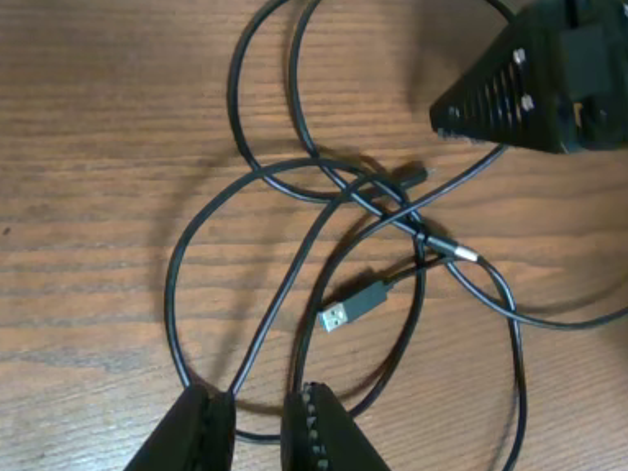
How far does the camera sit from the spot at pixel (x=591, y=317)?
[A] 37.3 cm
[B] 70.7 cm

A

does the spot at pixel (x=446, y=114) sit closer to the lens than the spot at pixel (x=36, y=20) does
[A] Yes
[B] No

B

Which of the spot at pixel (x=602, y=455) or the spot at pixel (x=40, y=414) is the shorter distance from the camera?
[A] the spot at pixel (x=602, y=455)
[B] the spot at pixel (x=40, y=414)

B

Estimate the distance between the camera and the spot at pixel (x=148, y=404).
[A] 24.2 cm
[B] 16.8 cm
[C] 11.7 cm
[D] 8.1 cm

A

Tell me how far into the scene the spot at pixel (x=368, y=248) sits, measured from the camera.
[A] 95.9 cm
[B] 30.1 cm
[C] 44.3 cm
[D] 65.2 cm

B

